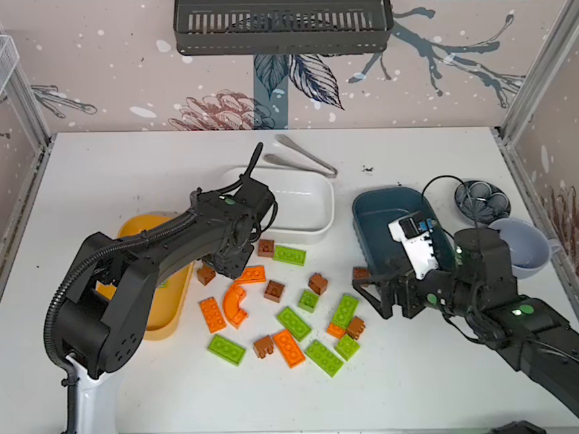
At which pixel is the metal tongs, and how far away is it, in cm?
(296, 155), 121.4 cm
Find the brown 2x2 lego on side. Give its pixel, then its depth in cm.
(316, 283), 95.1 cm
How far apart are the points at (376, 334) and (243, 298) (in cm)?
25.7
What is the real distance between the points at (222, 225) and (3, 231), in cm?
69.8
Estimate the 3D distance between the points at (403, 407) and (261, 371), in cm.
24.9
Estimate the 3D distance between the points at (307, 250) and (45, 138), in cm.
74.9
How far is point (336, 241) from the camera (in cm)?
103.5
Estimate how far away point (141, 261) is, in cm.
53.1
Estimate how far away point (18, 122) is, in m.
1.22
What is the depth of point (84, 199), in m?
1.13
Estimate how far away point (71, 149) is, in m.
1.24
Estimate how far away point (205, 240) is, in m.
0.65
